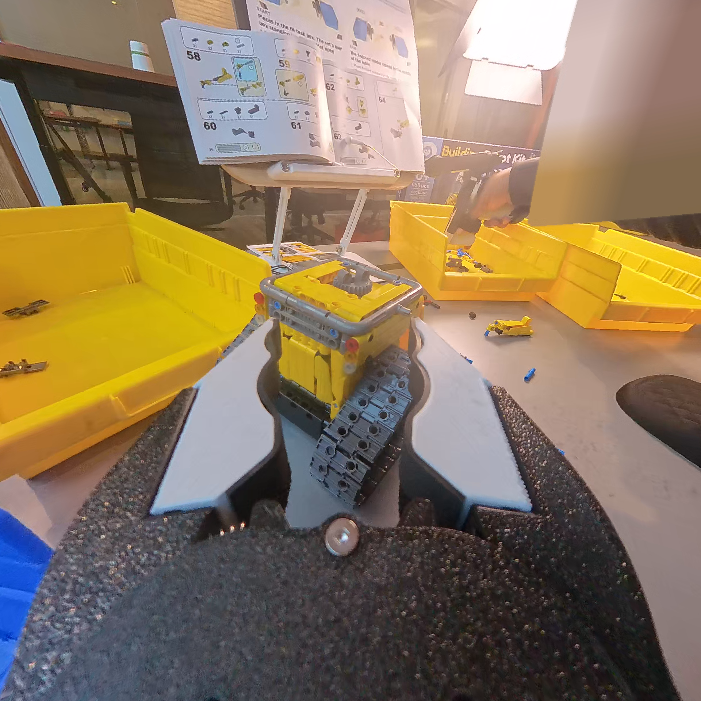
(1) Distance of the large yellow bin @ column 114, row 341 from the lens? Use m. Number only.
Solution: 0.308
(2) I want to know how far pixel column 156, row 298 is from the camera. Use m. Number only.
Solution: 0.390
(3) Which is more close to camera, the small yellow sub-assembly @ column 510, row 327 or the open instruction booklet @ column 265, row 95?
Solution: open instruction booklet
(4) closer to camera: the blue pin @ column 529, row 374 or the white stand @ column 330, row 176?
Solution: blue pin
